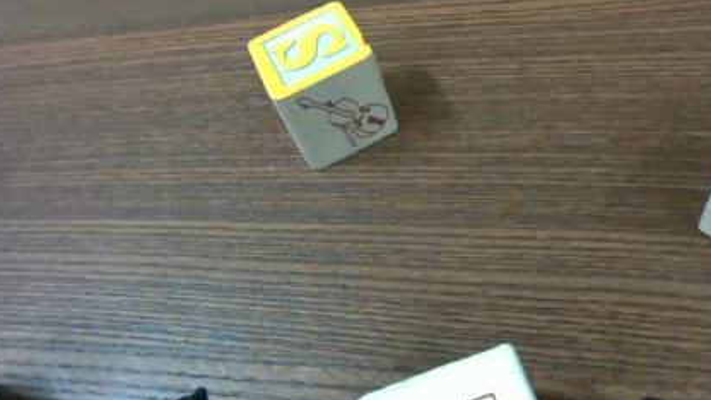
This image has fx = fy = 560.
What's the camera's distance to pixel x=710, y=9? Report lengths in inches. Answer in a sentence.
The camera is separated from pixel x=710, y=9 by 6.5 in.

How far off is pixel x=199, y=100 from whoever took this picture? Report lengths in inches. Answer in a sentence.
The depth of pixel x=199, y=100 is 8.3 in.

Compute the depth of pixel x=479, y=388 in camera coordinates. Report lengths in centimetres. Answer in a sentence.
Along the camera's viewing axis, pixel x=479, y=388 is 9.1 cm out.

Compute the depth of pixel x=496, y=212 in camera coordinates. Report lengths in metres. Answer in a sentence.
Looking through the camera, pixel x=496, y=212 is about 0.146 m away.

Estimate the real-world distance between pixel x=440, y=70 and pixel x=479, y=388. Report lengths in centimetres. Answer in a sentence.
In the real scene, pixel x=440, y=70 and pixel x=479, y=388 are separated by 11.9 cm, point to point.

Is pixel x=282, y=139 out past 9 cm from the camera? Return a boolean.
True

